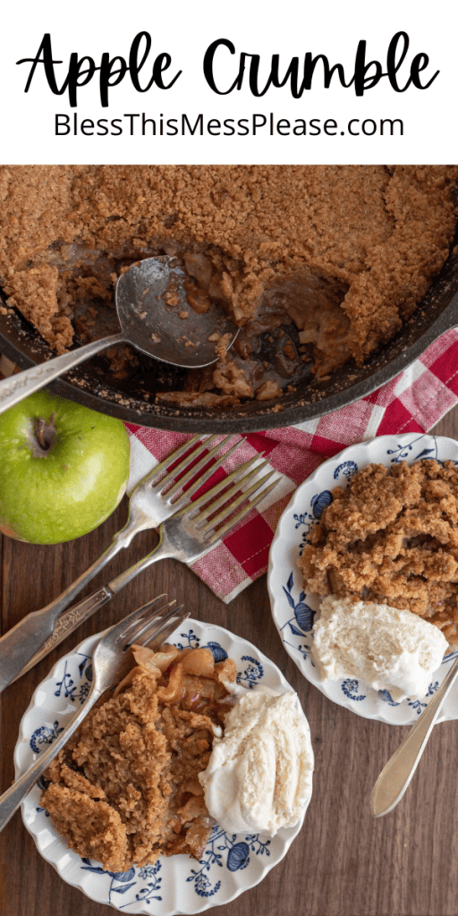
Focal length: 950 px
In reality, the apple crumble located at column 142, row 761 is 8.5 centimeters wide.
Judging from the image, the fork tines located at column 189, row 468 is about 5.1 centimeters long.
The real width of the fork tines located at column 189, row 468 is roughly 2.4 centimeters.
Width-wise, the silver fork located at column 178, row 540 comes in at 2.6 centimeters.
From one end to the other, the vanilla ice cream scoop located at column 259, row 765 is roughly 7.5 centimeters.
